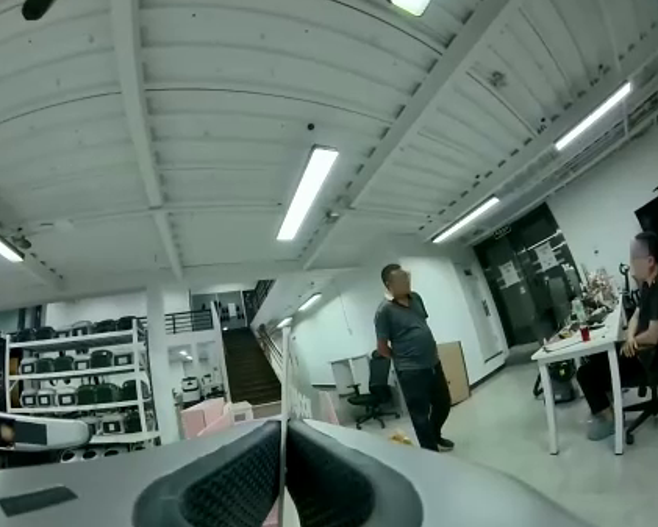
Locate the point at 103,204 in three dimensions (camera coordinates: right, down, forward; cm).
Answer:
(-209.0, -66.6, 164.6)

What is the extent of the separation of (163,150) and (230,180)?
0.675 metres

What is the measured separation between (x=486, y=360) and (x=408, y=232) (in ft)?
8.883

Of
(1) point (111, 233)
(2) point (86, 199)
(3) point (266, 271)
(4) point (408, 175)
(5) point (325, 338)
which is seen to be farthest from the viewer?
(5) point (325, 338)

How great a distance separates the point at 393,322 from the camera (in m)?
1.735

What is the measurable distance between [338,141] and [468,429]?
10.387 feet

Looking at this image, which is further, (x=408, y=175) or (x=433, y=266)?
(x=433, y=266)

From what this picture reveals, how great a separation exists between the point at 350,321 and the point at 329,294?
0.932 metres

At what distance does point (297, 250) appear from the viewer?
3804 mm

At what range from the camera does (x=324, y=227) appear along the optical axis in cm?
325.4

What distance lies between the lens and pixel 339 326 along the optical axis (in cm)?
500.9

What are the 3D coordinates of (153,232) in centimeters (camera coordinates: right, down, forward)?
(-199.5, -43.1, 229.5)

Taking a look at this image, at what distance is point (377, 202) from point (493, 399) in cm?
309.5

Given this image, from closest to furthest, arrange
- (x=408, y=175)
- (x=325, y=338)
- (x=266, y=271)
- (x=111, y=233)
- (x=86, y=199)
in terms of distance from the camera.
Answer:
(x=86, y=199)
(x=111, y=233)
(x=408, y=175)
(x=266, y=271)
(x=325, y=338)

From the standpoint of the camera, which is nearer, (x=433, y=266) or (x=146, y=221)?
(x=146, y=221)

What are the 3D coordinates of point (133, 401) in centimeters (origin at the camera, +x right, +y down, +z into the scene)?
(-220.1, 152.6, 182.3)

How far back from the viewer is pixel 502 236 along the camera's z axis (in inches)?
177.81

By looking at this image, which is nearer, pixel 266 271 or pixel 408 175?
pixel 408 175

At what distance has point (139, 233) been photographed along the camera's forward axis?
2212 mm

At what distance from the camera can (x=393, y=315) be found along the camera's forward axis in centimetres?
174.4

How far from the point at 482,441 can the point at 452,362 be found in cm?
148.8

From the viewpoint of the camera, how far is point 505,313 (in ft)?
14.522

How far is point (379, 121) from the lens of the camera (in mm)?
2002
